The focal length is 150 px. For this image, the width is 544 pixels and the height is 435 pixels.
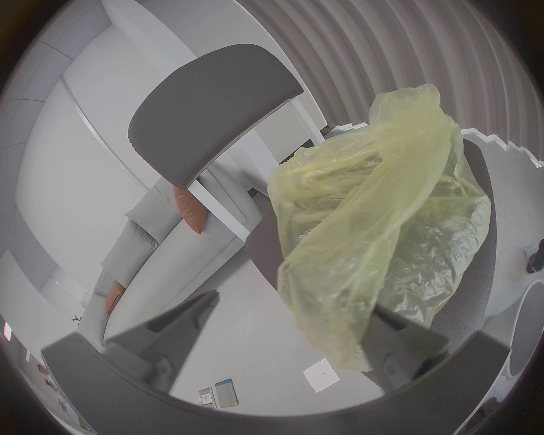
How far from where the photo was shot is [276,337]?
0.518 meters

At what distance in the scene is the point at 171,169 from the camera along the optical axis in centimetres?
22.2

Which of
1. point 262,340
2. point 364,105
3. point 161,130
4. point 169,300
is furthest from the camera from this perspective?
point 364,105

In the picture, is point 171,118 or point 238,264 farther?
point 238,264

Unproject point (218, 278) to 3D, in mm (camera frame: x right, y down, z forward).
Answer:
(-397, 456, 1013)

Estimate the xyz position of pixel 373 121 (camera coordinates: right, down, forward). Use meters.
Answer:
(0.169, -0.159, 0.184)

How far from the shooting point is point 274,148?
1504 millimetres

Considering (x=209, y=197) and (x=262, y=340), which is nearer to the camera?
(x=209, y=197)

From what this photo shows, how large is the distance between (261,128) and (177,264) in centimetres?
142.0

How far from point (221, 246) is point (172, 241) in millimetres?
379

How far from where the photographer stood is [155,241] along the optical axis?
1096 millimetres

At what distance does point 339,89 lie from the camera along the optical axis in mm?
1095

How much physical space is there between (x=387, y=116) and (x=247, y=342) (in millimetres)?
896

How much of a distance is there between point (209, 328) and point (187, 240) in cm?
56.3

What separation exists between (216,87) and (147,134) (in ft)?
0.528

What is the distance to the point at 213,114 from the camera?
23.2 cm

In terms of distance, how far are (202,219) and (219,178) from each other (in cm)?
21.0

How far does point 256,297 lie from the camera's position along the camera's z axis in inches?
28.46

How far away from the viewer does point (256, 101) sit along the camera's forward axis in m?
0.263

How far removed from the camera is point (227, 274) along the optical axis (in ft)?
3.256

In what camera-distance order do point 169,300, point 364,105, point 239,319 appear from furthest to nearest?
point 364,105, point 169,300, point 239,319

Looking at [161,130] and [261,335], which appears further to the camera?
[261,335]

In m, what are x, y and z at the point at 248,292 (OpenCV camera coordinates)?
(-0.129, 0.425, 0.773)
